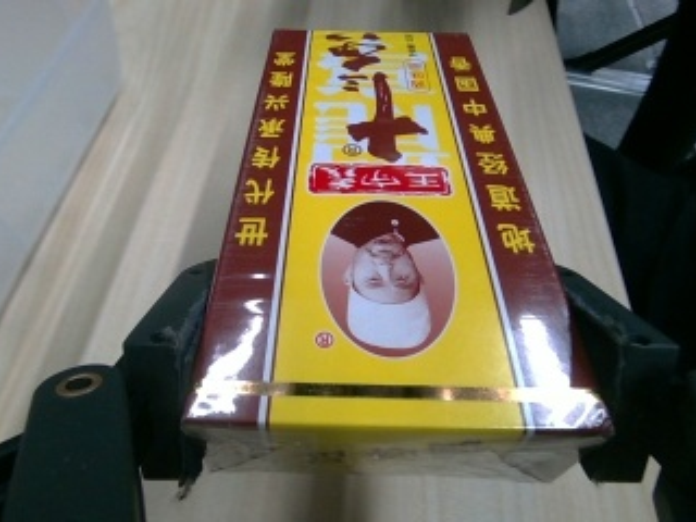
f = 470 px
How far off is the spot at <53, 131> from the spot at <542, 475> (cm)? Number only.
17.3
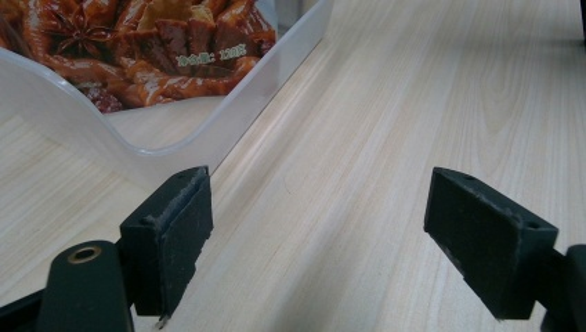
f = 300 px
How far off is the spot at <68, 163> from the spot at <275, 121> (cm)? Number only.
13.3
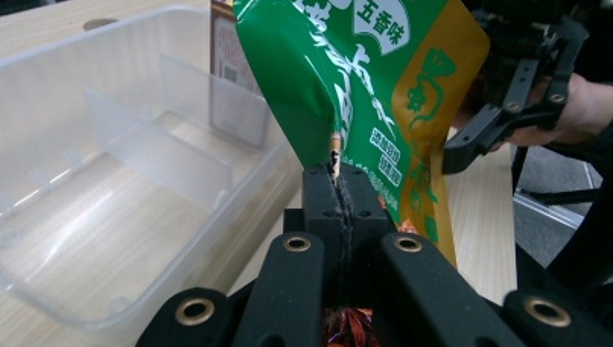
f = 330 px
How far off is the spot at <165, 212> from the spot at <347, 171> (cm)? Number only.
18.2
